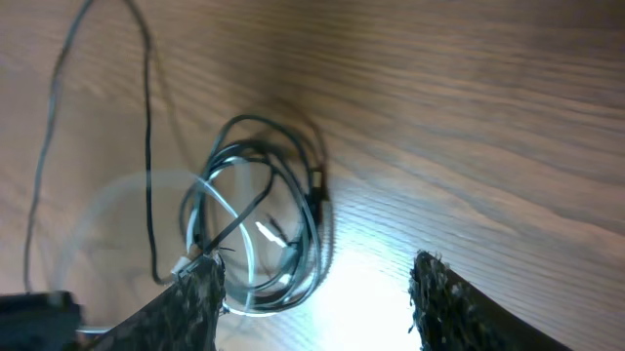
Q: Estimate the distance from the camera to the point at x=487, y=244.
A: about 21.4 cm
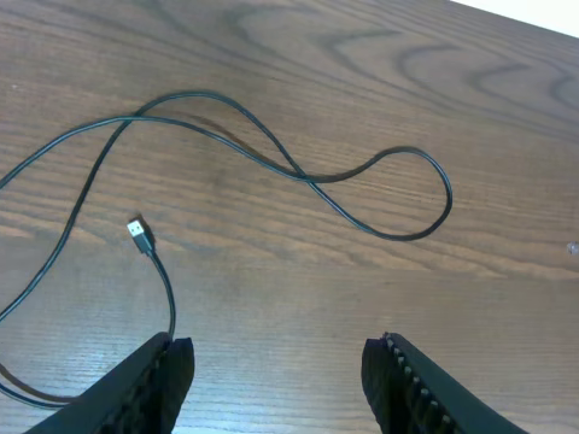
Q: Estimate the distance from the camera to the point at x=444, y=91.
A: about 48.7 cm
